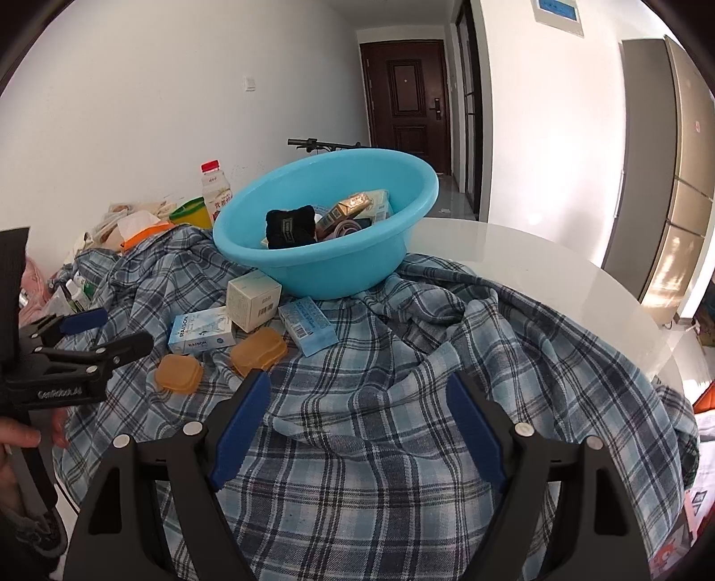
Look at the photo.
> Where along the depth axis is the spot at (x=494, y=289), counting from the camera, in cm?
around 27.4 centimeters
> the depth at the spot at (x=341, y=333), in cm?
around 30.9 centimeters
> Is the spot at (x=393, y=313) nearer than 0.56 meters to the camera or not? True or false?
true
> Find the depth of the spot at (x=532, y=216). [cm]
around 138.6 centimeters
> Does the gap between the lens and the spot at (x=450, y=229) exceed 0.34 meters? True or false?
true
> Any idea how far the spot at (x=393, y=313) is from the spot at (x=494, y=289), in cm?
around 11.6 centimeters
